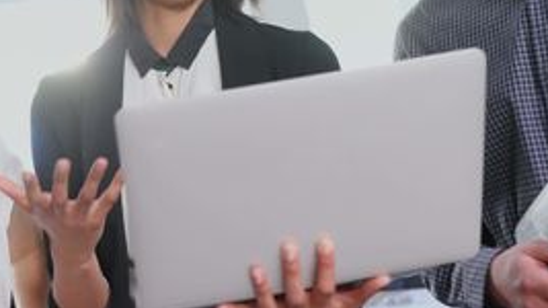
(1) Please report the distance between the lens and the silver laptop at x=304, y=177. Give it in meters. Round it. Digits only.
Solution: 1.5
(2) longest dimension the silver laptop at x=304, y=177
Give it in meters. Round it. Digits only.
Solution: 0.4
